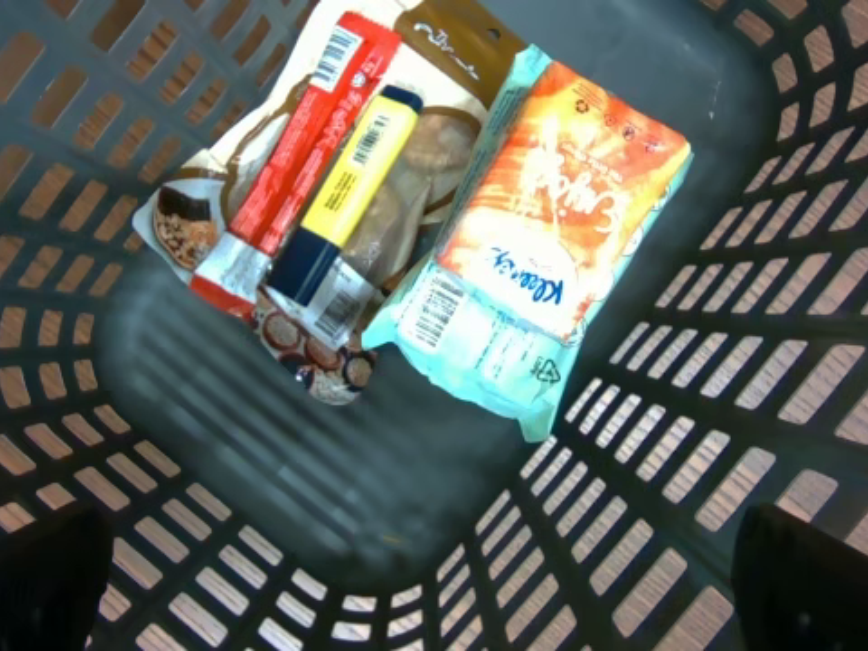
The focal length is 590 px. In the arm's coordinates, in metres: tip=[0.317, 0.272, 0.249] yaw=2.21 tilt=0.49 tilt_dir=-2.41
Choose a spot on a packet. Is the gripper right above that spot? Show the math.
Packet: pixel (547, 235)
Going straight down, the gripper lands at: (432, 399)
Gap right in the picture ≈ 0.039 m
Gap up in the picture ≈ 0.066 m
Picture right, in the arm's axes = (cos(yaw), sin(yaw)) = (cos(2.21), sin(2.21)) = (-0.597, 0.803)
Picture up, in the arm's axes = (-sin(yaw), cos(yaw)) = (-0.803, -0.597)
Move = gap right × picture right + gap up × picture up = 0.039 × (-0.597, 0.803) + 0.066 × (-0.803, -0.597) = (-0.076, -0.008) m
Goal = tip + move = (0.317, 0.272) + (-0.076, -0.008) = (0.241, 0.264) m
Length of the move = √((-0.076)² + (-0.008)²) = 0.076 m
Lined up (within 0.02 m)? 0.076 ≥ 0.02, so no
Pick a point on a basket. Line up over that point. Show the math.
Basket: pixel (774, 272)
Going straight down, the gripper lands at: (432, 399)
Gap right in the picture ≈ 0.131 m
Gap up in the picture ≈ 0.059 m
Picture right, in the arm's axes = (cos(yaw), sin(yaw)) = (cos(2.21), sin(2.21)) = (-0.597, 0.803)
Picture up, in the arm's axes = (-sin(yaw), cos(yaw)) = (-0.803, -0.597)
Move = gap right × picture right + gap up × picture up = 0.131 × (-0.597, 0.803) + 0.059 × (-0.803, -0.597) = (-0.126, 0.070) m
Goal = tip + move = (0.317, 0.272) + (-0.126, 0.070) = (0.191, 0.342) m
Length of the move = √((-0.126)² + 0.070²) = 0.144 m
Lined up before moving (within 0.02 m)? 0.144 ≥ 0.02, so no
